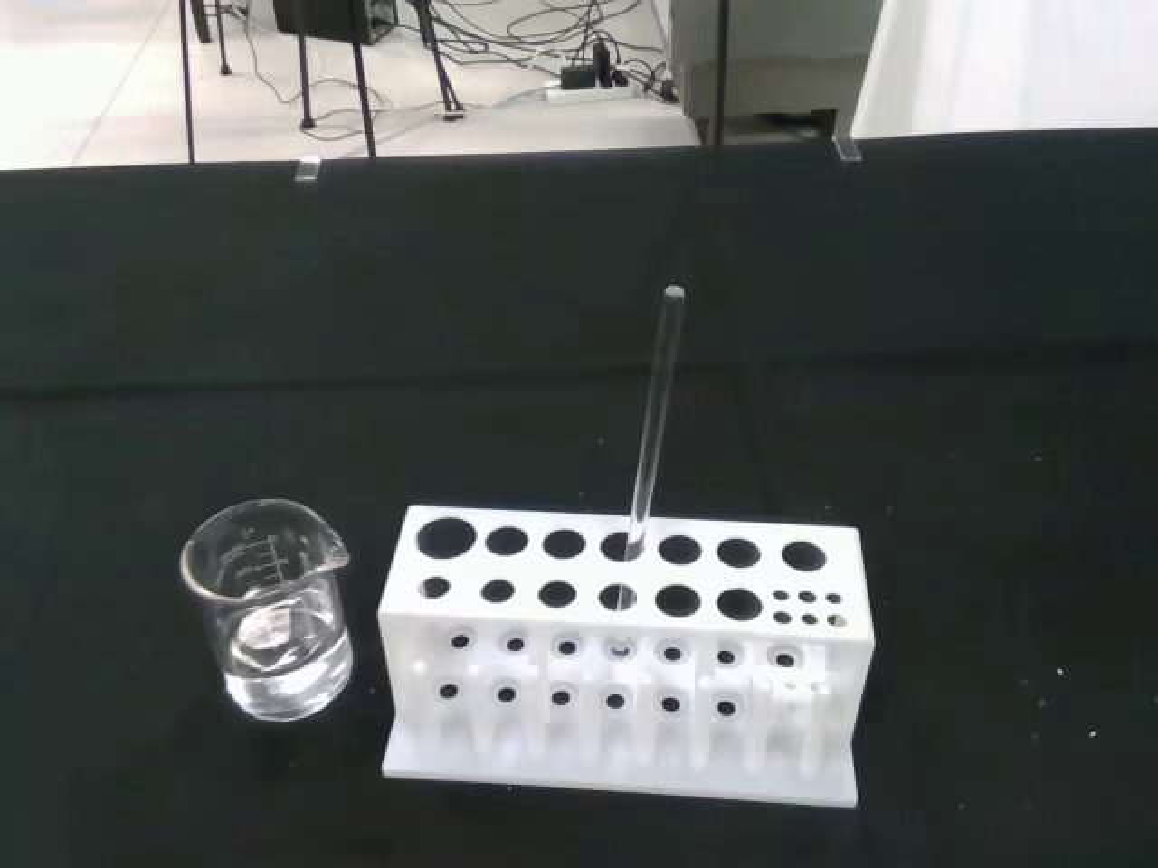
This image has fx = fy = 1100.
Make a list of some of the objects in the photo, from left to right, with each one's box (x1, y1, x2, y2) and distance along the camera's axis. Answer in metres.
1. glass beaker: [181, 499, 353, 722]; 0.581 m
2. white power strip: [546, 81, 637, 105]; 2.873 m
3. black power adapter: [559, 65, 597, 90]; 2.936 m
4. black power adapter: [593, 42, 613, 89]; 2.938 m

